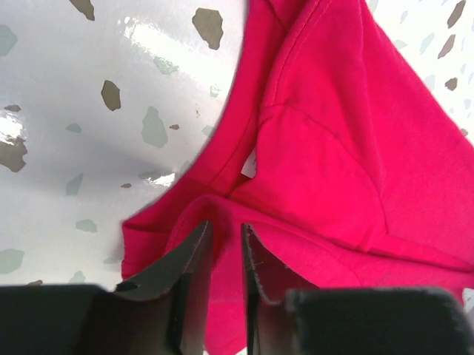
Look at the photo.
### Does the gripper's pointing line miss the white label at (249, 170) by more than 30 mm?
No

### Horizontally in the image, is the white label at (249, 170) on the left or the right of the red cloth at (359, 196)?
Left

